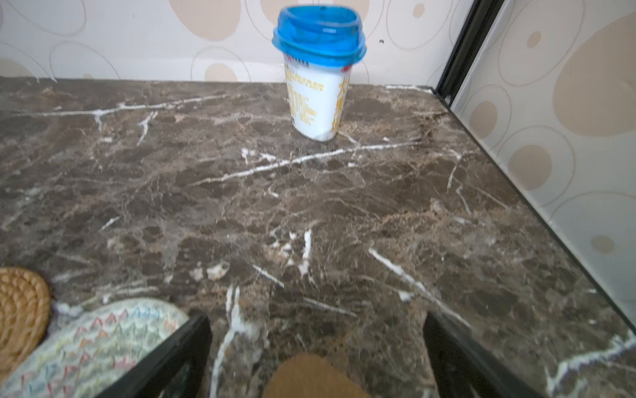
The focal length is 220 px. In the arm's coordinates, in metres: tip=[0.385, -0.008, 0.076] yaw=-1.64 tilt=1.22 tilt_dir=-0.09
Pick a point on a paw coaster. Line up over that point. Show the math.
Paw coaster: at (309, 375)
Where the gripper would land: (313, 355)
Error right in the picture ≈ -0.002 m
Error up in the picture ≈ -0.009 m
Picture right, in the arm's axes = (cos(yaw), sin(yaw)) = (cos(-1.64), sin(-1.64)) = (-0.069, -0.998)
Picture up, in the arm's axes = (-sin(yaw), cos(yaw)) = (0.998, -0.069)
Move = error right · picture right + error up · picture up = -0.002 · (-0.069, -0.998) + (-0.009) · (0.998, -0.069) = (-0.009, 0.003) m
New position = tip + move = (0.385, -0.008) + (-0.009, 0.003) = (0.376, -0.005) m
Distance to move = √((-0.009)² + 0.003²) = 0.009 m
Lined up to begin with (within 0.02 m)? 0.009 < 0.02, so yes
